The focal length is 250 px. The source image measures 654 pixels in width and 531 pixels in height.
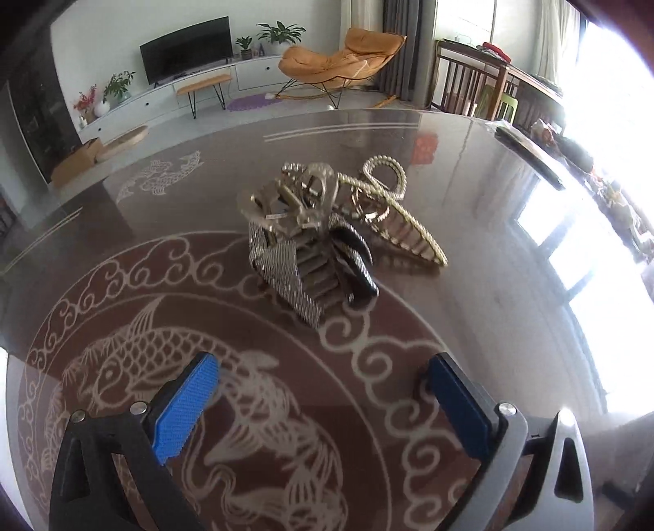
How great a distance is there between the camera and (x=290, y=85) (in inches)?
59.11

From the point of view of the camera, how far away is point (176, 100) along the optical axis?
1.60 metres

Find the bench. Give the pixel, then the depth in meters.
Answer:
(204, 84), 1.447 meters

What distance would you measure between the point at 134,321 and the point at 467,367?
0.648ft

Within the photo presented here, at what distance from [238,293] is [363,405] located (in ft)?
0.29

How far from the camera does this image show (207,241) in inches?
6.32

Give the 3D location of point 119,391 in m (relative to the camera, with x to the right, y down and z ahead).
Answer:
(-0.117, 0.063, 0.103)

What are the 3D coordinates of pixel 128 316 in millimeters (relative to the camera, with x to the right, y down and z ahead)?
(-125, 21, 129)

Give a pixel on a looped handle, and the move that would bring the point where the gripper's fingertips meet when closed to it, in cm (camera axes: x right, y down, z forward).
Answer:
(403, 213), offset (4.9, -7.6, 0.7)

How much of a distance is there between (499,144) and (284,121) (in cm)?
32.3

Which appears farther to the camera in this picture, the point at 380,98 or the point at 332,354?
the point at 380,98

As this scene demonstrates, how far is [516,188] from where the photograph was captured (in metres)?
0.21

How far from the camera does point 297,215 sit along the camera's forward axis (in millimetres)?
101

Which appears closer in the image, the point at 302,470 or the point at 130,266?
the point at 302,470

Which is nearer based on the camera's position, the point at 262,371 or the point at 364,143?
the point at 262,371

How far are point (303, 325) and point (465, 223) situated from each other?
145 millimetres

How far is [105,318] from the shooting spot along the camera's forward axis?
12.8cm

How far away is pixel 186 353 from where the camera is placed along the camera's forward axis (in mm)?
118

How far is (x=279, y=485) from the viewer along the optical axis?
8.5 cm
